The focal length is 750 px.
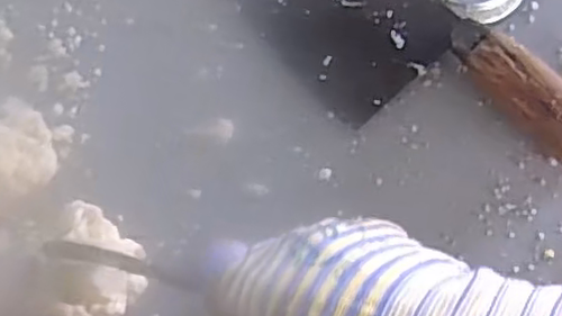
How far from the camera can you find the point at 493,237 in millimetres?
361

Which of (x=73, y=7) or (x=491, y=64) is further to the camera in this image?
(x=73, y=7)

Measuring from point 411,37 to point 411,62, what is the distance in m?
0.014

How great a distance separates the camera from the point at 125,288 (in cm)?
32.7

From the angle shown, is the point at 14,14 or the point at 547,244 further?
the point at 14,14

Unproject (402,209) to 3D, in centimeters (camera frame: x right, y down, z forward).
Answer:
(6.1, 2.6, 36.8)

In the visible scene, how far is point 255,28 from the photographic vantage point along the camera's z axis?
0.405m

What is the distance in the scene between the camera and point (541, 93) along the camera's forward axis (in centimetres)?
35.5

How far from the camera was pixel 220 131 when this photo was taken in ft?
1.273

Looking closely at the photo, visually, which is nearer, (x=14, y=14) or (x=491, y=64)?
(x=491, y=64)

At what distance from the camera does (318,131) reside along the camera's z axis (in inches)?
15.05

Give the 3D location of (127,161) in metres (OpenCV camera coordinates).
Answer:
(-0.076, 0.002, 0.384)

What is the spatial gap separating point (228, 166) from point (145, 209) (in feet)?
0.149

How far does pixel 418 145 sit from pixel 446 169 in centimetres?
1.9

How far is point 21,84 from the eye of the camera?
398mm

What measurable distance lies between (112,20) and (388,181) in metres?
0.173

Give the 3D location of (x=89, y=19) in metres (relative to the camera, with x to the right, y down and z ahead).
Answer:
(-0.102, -0.074, 0.413)

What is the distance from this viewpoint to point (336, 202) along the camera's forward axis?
1.217 ft

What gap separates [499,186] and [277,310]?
0.531ft

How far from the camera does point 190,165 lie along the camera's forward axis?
0.382 metres

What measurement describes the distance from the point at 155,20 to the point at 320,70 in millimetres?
95
